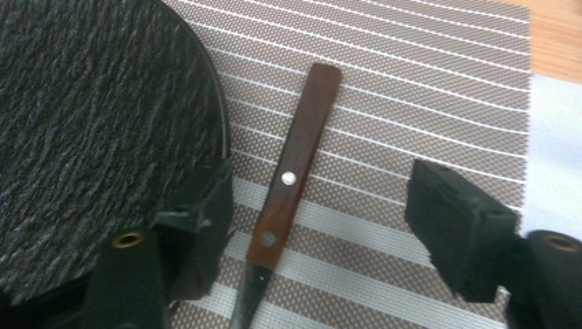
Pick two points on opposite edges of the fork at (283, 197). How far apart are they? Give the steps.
Physical size ~ 1.3 cm
Opposite edges: (268, 192), (297, 203)
Size in pixels = sqrt((297 - 268)**2 + (203 - 192)**2) = 31 px
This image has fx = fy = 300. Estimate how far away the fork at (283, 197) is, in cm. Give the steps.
Distance = focal length * physical size / size in pixels = 300 * 1.3 / 31 = 12.6 cm
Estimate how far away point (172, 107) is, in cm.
12.9
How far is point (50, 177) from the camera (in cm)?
12.7
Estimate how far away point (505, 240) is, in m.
0.066
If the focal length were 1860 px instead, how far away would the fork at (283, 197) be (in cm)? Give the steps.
Distance = focal length * physical size / size in pixels = 1860 * 1.3 / 31 = 78.0 cm
